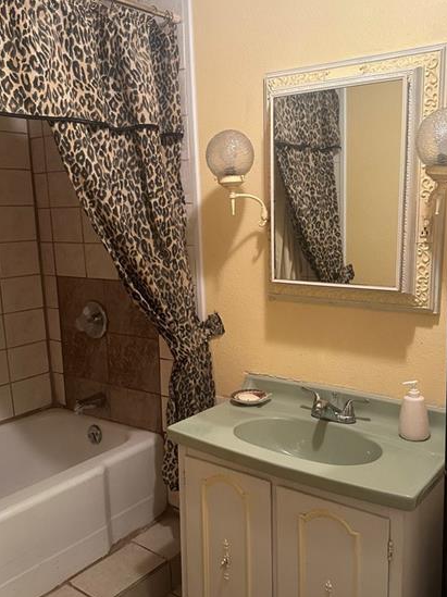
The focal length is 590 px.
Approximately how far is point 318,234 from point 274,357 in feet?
1.56

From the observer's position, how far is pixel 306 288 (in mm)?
1975

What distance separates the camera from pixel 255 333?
2.15m

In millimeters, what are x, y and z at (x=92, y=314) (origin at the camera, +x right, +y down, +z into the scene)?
(-595, 75, 2671)

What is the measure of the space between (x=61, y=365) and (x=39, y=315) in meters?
0.27

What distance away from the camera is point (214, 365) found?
2.29 metres

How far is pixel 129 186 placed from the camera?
1.97m

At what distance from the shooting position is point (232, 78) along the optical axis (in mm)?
2062

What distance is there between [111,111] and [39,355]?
1442 mm

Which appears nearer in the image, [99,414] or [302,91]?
[302,91]

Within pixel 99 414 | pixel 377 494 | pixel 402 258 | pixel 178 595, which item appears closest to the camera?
pixel 377 494

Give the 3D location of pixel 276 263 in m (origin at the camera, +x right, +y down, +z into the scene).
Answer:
(0.18, -0.12, 2.03)

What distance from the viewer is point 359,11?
1759mm

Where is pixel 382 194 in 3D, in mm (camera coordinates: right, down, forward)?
(479, -315, 1777)

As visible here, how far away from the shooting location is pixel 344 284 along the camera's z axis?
6.20 feet

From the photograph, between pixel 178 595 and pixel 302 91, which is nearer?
pixel 302 91

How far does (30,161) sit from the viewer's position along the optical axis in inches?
111

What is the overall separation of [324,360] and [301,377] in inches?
4.6

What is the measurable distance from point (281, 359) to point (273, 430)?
27 cm

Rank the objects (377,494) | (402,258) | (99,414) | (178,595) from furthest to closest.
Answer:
(99,414), (178,595), (402,258), (377,494)

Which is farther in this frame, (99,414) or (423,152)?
(99,414)

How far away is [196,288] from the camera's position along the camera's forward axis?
2.28 metres

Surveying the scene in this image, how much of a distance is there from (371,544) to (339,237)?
36.1 inches
